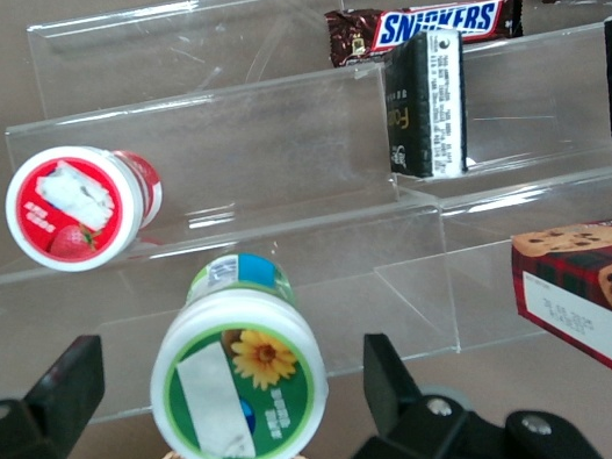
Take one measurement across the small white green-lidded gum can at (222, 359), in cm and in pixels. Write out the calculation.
Real size ≈ 5.0 cm
Endpoints: (156, 359), (322, 359)
Size in the image = 322 - 156 = 166 px
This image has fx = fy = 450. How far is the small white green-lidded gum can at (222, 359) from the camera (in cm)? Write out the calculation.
Depth = focal length × real size / size in the image = 450 × 5.0 / 166 = 13.6 cm
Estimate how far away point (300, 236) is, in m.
0.218
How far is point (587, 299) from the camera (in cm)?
16.8
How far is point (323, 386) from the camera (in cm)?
13.6
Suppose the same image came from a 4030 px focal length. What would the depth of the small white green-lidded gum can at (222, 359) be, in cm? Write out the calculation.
Depth = focal length × real size / size in the image = 4030 × 5.0 / 166 = 121.4 cm
